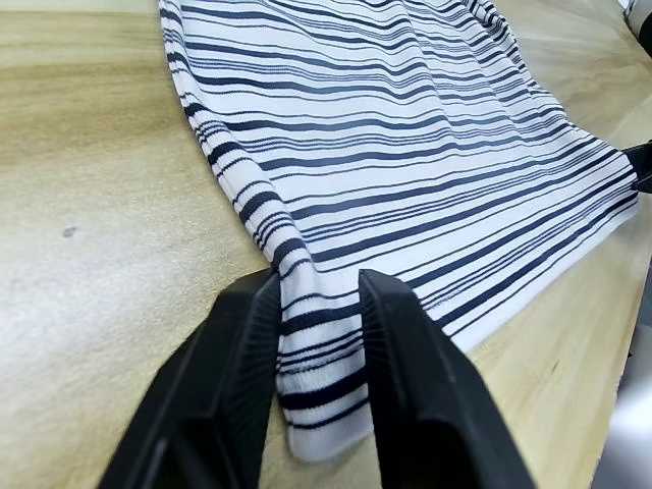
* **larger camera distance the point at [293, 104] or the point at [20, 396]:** The point at [293, 104]
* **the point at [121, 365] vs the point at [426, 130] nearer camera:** The point at [121, 365]
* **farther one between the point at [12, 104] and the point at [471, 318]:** The point at [471, 318]
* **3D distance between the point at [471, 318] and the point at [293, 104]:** 12.5 centimeters
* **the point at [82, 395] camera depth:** 7.7 centimeters
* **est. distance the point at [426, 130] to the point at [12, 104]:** 18.0 centimeters
